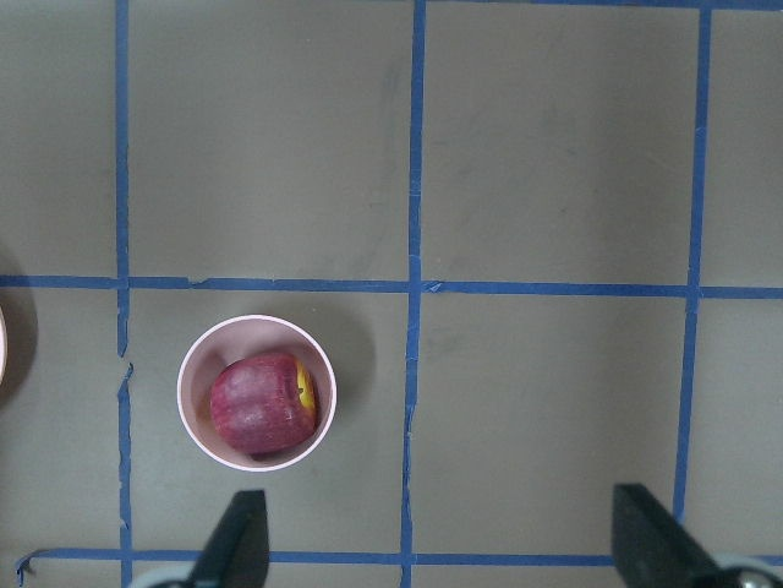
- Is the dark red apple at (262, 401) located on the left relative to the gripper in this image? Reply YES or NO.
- YES
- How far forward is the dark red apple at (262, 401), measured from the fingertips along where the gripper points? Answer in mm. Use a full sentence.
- Counting only the direction the gripper points, the dark red apple at (262, 401) is ahead of the jaw tips by 250 millimeters.
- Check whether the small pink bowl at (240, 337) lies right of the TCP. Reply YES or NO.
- NO
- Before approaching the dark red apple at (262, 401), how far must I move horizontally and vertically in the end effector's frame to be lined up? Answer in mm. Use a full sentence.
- In the end effector's frame, pointing the fingers straight at the dark red apple at (262, 401) calls for a shift of 110 millimeters left and 45 millimeters down.
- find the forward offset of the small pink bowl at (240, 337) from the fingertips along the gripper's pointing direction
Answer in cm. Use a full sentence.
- Depth-wise, along the approach, the small pink bowl at (240, 337) lies in front of the fingers by 30.5 centimeters.
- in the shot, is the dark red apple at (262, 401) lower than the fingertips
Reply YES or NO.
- NO.
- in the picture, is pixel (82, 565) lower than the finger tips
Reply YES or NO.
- YES.
